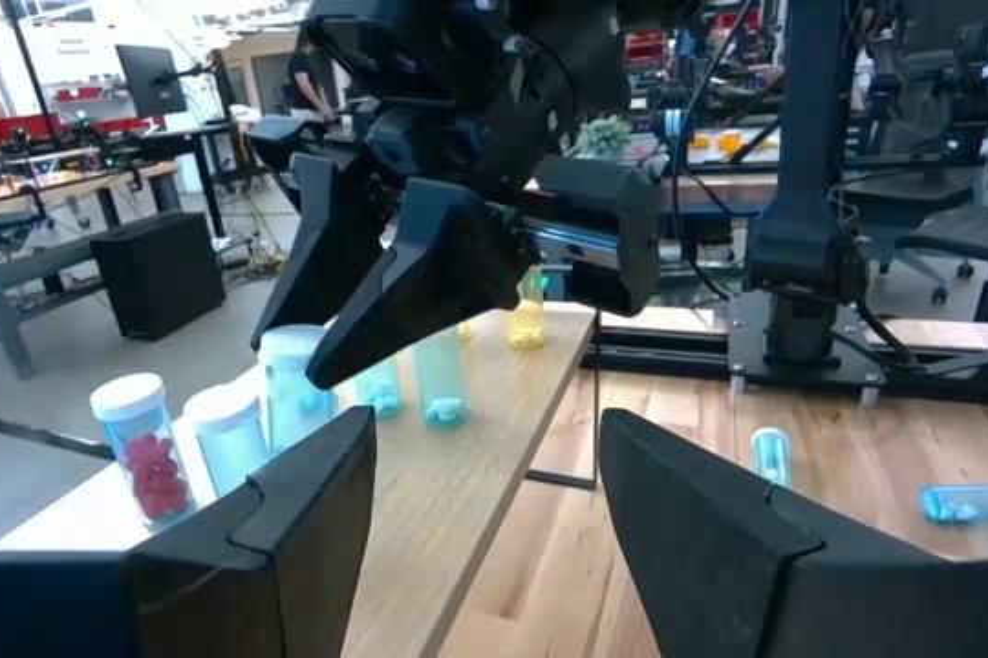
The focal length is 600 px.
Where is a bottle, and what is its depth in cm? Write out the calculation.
Pixel: (438, 366)
Endpoints: (417, 382), (463, 376)
Span in pixels = √((463 - 417)² + (382 - 376)²) = 46 px
Actual span ≈ 2.3 cm
Depth = focal length × actual span / span in pixels = 600 × 2.3 / 46 = 30.0 cm
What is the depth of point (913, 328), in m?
0.588
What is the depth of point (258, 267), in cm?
401.7
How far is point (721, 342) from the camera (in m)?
0.616
